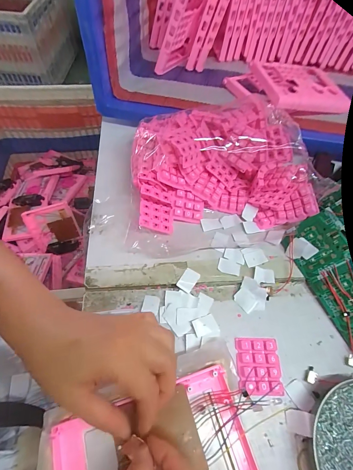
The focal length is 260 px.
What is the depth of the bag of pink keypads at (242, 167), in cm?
38.1
